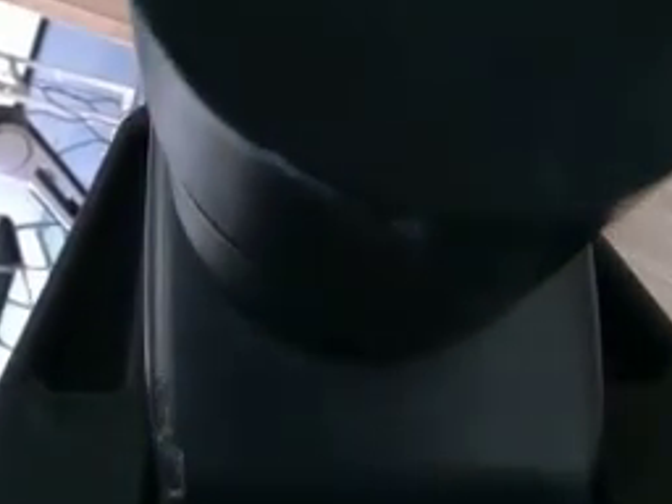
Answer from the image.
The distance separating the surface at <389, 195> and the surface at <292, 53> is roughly 9 mm.
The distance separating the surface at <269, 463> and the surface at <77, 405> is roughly 23 mm.
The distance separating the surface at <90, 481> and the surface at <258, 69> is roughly 45 mm.
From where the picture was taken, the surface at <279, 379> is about 70 mm away.
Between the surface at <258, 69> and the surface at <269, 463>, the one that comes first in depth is the surface at <258, 69>.
